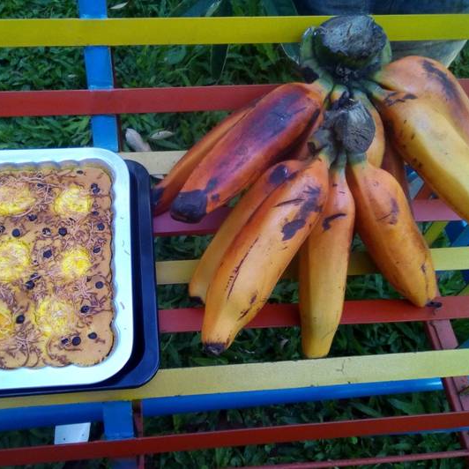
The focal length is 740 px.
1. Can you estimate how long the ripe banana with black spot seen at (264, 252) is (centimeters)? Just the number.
18.7
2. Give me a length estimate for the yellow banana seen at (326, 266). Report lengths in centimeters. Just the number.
17.4
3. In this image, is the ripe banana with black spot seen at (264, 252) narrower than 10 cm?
yes
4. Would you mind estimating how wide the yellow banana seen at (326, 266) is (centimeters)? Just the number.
4.2
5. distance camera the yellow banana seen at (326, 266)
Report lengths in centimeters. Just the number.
62.5
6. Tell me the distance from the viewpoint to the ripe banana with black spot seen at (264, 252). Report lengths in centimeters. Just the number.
59.1
